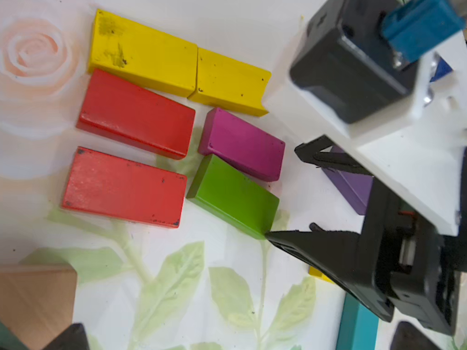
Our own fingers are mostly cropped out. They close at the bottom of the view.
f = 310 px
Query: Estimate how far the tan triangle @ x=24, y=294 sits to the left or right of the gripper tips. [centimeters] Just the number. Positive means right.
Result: -8.9
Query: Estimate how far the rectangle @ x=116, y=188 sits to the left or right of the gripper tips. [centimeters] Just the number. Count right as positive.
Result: -6.7
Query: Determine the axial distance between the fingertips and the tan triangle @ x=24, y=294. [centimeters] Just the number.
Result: 2.8
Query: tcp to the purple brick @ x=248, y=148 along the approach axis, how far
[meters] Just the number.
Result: 0.132
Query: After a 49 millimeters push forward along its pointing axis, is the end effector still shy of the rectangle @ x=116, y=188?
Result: yes
